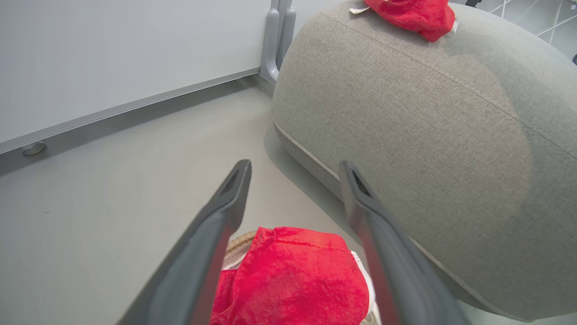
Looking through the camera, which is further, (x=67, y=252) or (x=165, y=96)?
(x=165, y=96)

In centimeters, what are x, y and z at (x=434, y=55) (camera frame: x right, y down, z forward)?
(18.0, -12.3, 26.7)

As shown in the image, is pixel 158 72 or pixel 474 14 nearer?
pixel 474 14

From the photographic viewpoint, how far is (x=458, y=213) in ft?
0.895

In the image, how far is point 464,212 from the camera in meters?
0.267

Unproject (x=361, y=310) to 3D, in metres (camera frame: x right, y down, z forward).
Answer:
(0.073, 0.158, 0.216)

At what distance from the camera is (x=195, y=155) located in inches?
19.32

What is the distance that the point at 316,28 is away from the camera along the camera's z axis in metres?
0.333

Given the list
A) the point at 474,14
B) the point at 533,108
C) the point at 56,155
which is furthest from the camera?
the point at 56,155

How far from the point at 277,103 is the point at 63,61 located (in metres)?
0.354

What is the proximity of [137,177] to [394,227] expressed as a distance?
0.484 m

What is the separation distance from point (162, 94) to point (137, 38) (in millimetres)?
129

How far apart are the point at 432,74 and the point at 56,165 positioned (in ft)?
2.117

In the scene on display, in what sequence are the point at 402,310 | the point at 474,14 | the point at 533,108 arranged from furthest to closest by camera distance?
the point at 474,14, the point at 533,108, the point at 402,310

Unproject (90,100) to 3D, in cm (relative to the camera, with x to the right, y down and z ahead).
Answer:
(-36.9, -10.0, 39.0)

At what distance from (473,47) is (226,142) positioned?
0.486 meters

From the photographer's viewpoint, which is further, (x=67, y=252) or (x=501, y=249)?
(x=67, y=252)

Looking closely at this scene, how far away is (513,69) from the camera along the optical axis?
25.7 cm

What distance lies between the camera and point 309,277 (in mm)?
226

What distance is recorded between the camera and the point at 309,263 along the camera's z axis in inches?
9.09

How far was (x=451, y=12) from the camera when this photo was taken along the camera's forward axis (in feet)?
0.839

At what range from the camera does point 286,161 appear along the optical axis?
538 millimetres

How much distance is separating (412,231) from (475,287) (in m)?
0.113
